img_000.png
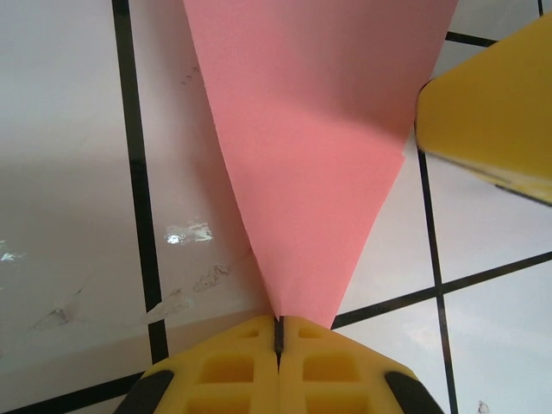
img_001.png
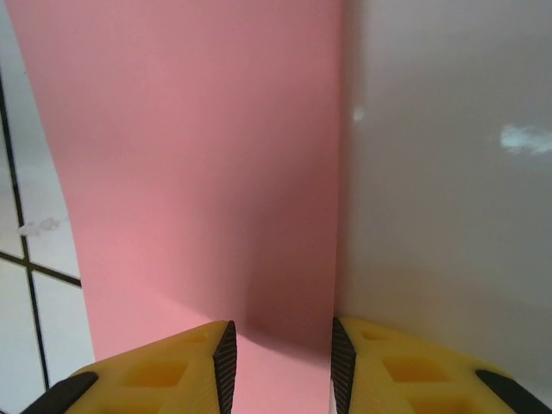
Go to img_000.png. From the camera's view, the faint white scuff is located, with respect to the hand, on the left.
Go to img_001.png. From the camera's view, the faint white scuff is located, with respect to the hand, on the right.
